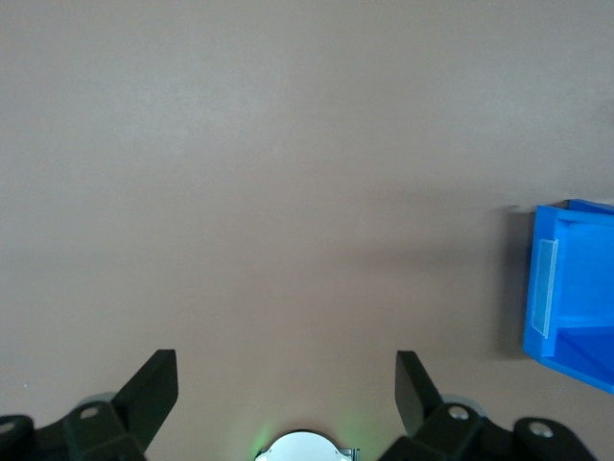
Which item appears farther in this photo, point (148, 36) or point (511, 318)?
point (511, 318)

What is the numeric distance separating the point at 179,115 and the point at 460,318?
568 millimetres

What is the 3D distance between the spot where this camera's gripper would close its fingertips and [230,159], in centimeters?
47.8

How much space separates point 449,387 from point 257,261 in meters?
0.410

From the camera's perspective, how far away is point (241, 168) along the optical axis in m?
0.594

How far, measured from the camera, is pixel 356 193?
0.596 m

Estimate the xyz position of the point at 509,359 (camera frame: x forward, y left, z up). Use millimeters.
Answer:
(646, -351, -219)

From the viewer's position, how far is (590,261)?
23.27 inches

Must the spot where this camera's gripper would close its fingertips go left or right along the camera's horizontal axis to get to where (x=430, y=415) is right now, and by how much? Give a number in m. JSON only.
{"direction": "right", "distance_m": 0.047}

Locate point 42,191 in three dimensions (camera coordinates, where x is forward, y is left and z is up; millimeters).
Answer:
(614, 445, 72)

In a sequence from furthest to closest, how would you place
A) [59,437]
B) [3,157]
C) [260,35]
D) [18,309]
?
1. [18,309]
2. [3,157]
3. [260,35]
4. [59,437]

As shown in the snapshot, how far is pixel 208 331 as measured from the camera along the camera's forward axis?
2.170 feet

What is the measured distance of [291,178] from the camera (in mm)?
595

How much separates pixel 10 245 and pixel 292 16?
1.986 feet

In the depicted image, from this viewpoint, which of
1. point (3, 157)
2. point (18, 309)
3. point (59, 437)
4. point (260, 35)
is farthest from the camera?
point (18, 309)

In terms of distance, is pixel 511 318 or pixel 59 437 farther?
pixel 511 318

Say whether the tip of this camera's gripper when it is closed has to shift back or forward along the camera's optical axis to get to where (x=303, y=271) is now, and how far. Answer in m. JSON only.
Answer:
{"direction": "forward", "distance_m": 0.464}

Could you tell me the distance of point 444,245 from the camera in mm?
608

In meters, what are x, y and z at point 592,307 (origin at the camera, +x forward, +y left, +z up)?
(0.609, -0.467, -0.121)

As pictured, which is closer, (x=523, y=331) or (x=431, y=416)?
(x=431, y=416)

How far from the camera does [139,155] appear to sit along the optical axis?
1.950 ft

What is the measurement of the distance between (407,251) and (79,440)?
22.22 inches

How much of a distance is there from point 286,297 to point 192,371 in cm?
23.0

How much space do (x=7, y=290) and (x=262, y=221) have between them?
1.573 feet

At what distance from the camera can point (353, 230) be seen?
2.000 ft

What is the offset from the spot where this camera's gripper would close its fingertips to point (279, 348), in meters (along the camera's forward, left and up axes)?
(0.499, 0.043, -0.140)

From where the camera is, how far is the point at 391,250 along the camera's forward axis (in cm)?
61.4
